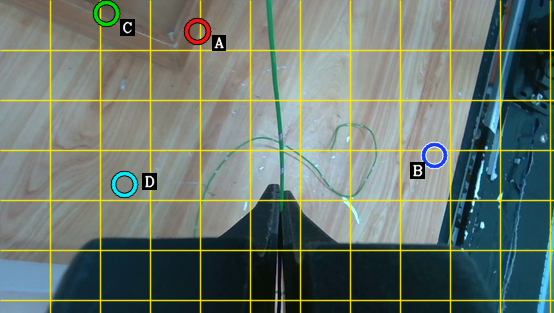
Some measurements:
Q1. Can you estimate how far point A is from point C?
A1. 7.8 cm.

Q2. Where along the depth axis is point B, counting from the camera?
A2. 32.0 cm.

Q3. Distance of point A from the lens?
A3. 26.2 cm.

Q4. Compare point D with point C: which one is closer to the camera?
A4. Point C.

